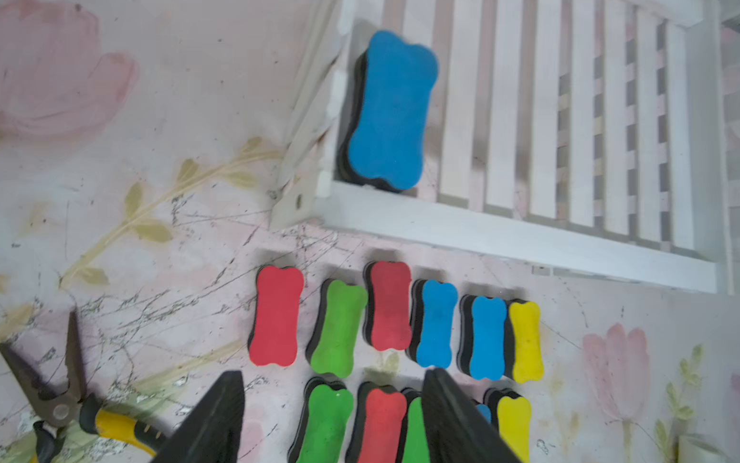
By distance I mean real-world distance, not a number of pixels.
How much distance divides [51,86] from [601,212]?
1.328 ft

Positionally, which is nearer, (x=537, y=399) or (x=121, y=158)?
(x=121, y=158)

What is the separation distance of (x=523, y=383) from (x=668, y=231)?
0.628 feet

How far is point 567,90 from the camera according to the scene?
0.743ft

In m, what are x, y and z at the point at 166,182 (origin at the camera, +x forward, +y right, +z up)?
(0.242, -0.166, 0.037)

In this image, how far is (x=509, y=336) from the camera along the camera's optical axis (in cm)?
34.1

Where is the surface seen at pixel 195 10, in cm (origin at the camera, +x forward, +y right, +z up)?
(25.3, -15.3, 18.1)

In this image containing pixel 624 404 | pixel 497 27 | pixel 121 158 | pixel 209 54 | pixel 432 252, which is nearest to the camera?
pixel 497 27

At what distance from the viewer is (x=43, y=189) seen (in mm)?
210

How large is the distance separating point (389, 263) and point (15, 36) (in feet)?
1.121

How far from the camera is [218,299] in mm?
255

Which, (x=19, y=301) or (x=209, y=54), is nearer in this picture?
(x=19, y=301)

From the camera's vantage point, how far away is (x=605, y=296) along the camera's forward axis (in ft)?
1.371

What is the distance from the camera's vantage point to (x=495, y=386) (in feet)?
1.160

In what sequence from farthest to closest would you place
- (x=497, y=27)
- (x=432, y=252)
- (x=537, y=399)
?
1. (x=537, y=399)
2. (x=432, y=252)
3. (x=497, y=27)

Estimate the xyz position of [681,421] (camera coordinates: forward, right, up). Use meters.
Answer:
(0.451, 0.369, -0.211)

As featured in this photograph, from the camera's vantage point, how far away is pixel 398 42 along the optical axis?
6.10 inches

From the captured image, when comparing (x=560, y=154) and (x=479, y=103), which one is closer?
(x=479, y=103)

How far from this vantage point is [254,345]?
24.7cm

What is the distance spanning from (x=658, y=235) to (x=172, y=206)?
0.354 metres

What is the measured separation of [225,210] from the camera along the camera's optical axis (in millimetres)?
259

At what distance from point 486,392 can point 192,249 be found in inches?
12.11

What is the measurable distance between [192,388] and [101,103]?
0.728ft
